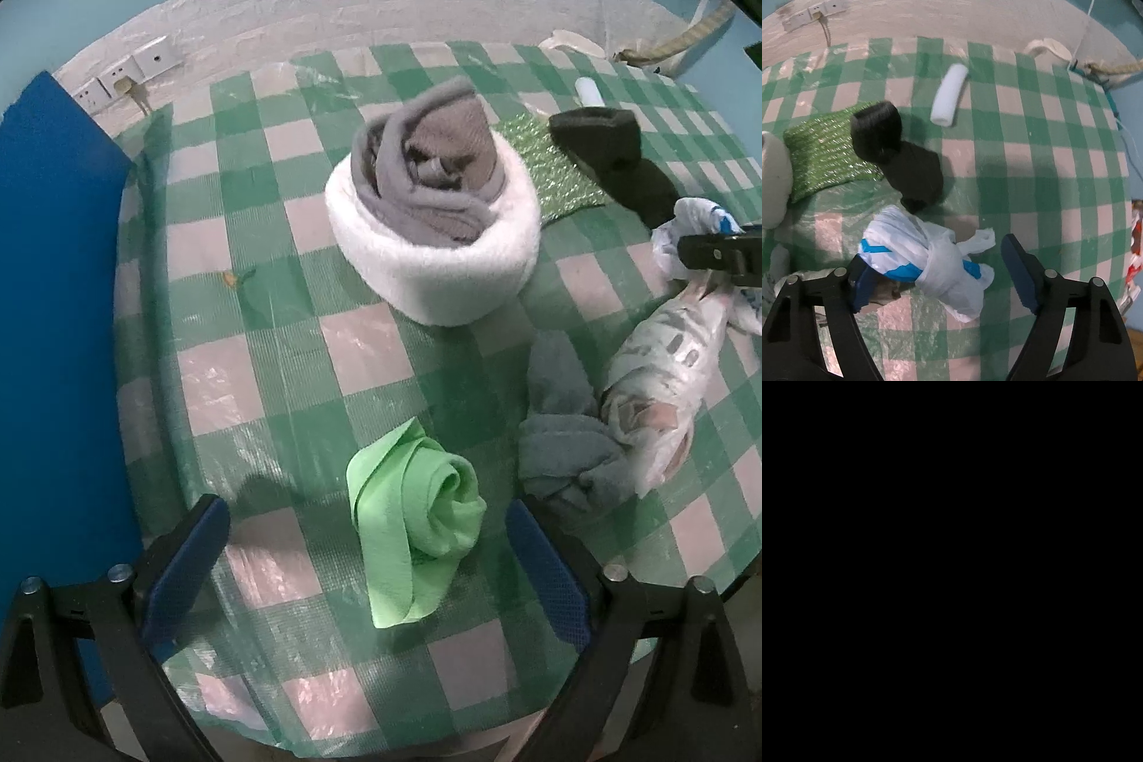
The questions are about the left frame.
1. I need the actual distance from the spot at pixel (449, 510) to the green cloth roll at (415, 522), not the on-screen one.
1.2 cm
2. I need the actual distance from the spot at pixel (278, 666) to the spot at pixel (659, 256), not the on-screen one.
28.3 cm
3. I need the actual distance from the spot at pixel (355, 455) to the spot at pixel (372, 248), not the on-screen one.
7.2 cm
4. I need the actual distance from the spot at pixel (426, 475) to the spot at pixel (478, 134), not the on-screen one.
11.4 cm
5. Along the viewing direction, how far away is the green cloth roll at (415, 522)?
10.0 cm
